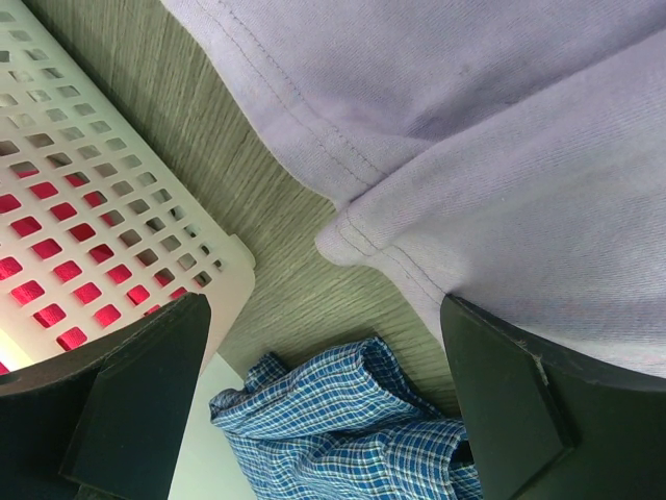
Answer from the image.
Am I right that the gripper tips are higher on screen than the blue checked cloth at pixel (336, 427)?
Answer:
Yes.
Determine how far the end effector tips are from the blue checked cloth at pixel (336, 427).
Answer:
Around 0.106 m, I'd say.
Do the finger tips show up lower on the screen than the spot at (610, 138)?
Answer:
Yes.
